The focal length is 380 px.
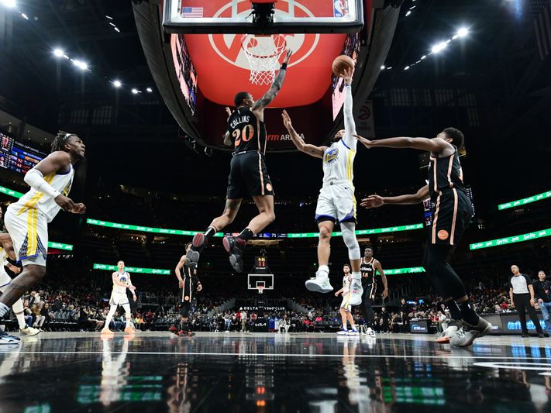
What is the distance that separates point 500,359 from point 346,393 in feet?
5.27

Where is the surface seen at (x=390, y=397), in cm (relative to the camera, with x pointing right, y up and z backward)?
(33, -55, -111)

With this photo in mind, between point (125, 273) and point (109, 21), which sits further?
point (109, 21)

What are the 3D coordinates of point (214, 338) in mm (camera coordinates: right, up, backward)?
(-1052, -2258, -6573)

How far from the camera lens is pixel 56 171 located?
359 cm

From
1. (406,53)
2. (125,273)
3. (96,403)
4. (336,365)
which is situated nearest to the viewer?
(96,403)

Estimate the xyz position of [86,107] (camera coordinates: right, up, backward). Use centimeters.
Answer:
(-1100, 577, -2210)

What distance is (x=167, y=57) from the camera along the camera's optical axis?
18.7 ft

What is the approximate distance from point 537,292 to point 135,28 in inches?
564

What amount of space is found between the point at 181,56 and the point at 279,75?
291 cm

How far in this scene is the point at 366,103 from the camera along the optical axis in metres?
15.0

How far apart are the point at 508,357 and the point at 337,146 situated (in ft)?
9.79

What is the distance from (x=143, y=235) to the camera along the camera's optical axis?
97.4ft

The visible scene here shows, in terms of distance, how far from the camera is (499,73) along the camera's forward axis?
20.6 meters

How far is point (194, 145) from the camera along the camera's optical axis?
32.9 ft

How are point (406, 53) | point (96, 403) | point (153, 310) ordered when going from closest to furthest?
point (96, 403) < point (406, 53) < point (153, 310)

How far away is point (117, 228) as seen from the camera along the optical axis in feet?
90.4

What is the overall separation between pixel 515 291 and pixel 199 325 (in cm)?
1521

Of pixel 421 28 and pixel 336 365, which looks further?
pixel 421 28

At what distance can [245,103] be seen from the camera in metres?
4.54

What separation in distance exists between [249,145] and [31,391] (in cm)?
342

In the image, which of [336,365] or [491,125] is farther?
[491,125]

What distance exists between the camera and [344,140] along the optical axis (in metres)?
4.74
